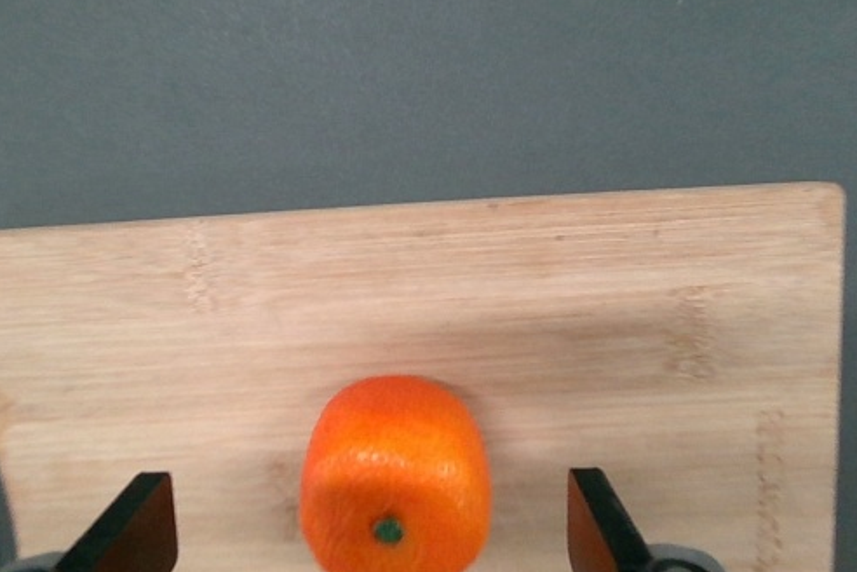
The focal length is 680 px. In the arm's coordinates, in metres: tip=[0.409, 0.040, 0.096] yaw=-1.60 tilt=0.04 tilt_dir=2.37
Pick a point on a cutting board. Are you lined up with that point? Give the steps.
Cutting board: at (648, 337)
Where the gripper would land: (387, 442)
Offset right in the image ~ 0.095 m
Offset up in the image ~ 0.021 m
Image right, in the arm's axes = (cos(yaw), sin(yaw)) = (cos(-1.60), sin(-1.60)) = (-0.029, -1.000)
Image up, in the arm's axes = (-sin(yaw), cos(yaw)) = (1.000, -0.029)
Move = offset right * image right + offset up * image up = 0.095 * (-0.029, -1.000) + 0.021 * (1.000, -0.029) = (0.018, -0.096) m
Target = tip + move = (0.409, 0.040) + (0.018, -0.096) = (0.427, -0.056) m
Length of the move = sqrt(0.018**2 + (-0.096)**2) = 0.098 m
Lined up (within 0.02 m)? 0.098 >= 0.02, so no
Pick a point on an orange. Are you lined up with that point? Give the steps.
Orange: at (398, 487)
Where the gripper would land: (387, 442)
Offset right in the image ~ 0.003 m
Offset up in the image ~ -0.013 m
Image right, in the arm's axes = (cos(yaw), sin(yaw)) = (cos(-1.60), sin(-1.60)) = (-0.029, -1.000)
Image up, in the arm's axes = (-sin(yaw), cos(yaw)) = (1.000, -0.029)
Move = offset right * image right + offset up * image up = 0.003 * (-0.029, -1.000) + (-0.013) * (1.000, -0.029) = (-0.013, -0.003) m
Target = tip + move = (0.409, 0.040) + (-0.013, -0.003) = (0.396, 0.037) m
Length of the move = sqrt((-0.013)**2 + (-0.003)**2) = 0.013 m
Lined up (within 0.02 m)? 0.013 < 0.02, so yes
